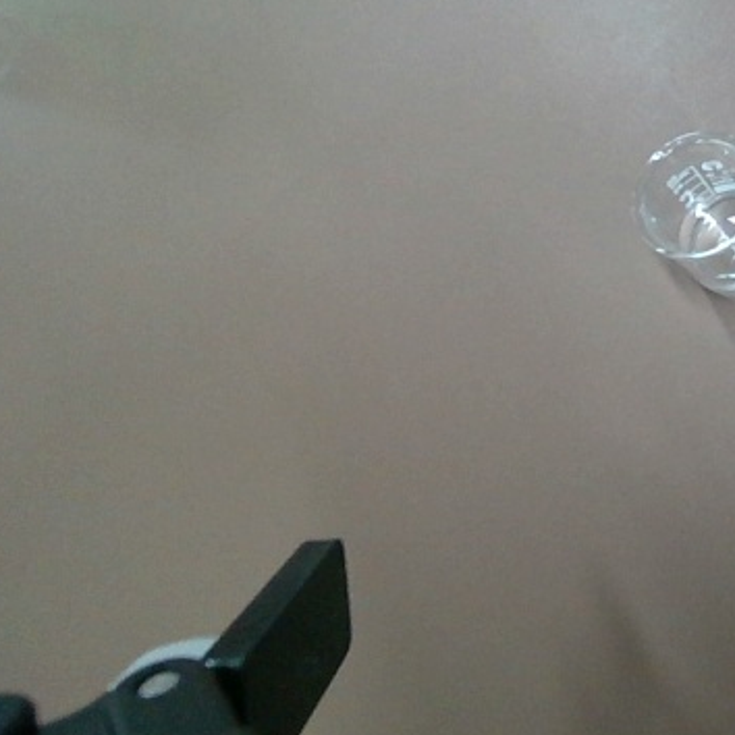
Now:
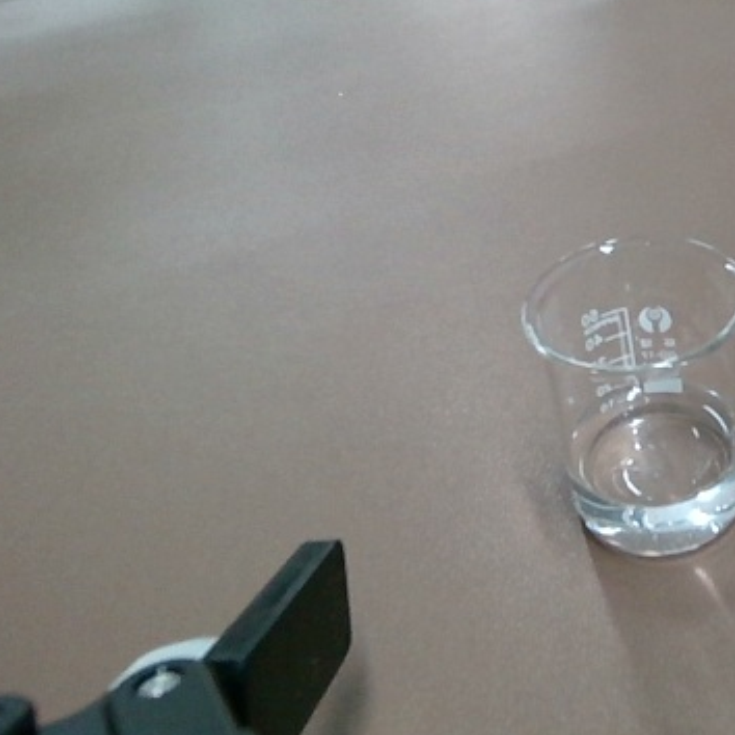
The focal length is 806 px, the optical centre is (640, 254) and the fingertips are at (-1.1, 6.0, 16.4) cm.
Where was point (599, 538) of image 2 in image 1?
[712, 291]
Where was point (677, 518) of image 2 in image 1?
out of view
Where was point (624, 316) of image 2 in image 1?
[692, 169]
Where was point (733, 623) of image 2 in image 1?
out of view
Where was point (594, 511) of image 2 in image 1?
[707, 279]
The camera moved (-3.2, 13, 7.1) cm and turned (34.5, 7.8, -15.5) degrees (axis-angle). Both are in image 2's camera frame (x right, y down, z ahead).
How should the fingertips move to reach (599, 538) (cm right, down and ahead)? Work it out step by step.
In image 1: (712, 291)
Lens distortion: small
Without the rotation = (712, 291) rotated by (-34.5, -7.8, 15.5) degrees = (509, 865)
Parallax in y = 865 - 538 = 327 px
Pixels from centre = 865 - 254 = 611 px
Depth = (focal length * move down - pixels from centre * move ahead) / parallax = (806 * 13 - 611 * 7.1) / 327 = (10478 - 4338.1) / 327 = 6139.9 / 327 = 18.8 cm
Right of the camera = (x - centre x) * depth / focal length = (599 - 640) * 18.8 / 806 = -1.0 cm
Down from the camera = (y - centre y) * depth / focal length = (538 - 254) * 18.8 / 806 = 6.6 cm
Offset = (right, down, depth) - fingertips = (-1.0, 6.6, 18.8) - (-1.1, 6.0, 16.4) = (0.1, 0.6, 2.4) cm
Between the fingers? no
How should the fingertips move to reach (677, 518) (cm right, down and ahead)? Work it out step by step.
In image 1: out of view, so can't triangulate
Estimated depth ≈ 18.2 cm
Right of the camera = (x - centre x) * depth / focal length = (677 - 640) * 18.2 / 806 = 0.8 cm
Down from the camera = (y - centre y) * depth / focal length = (518 - 254) * 18.2 / 806 = 6.0 cm
Offset = (right, down, depth) - fingertips = (0.8, 6.0, 18.2) - (-1.1, 6.0, 16.4) = (1.9, 0.0, 1.8) cm
Between the fingers? no
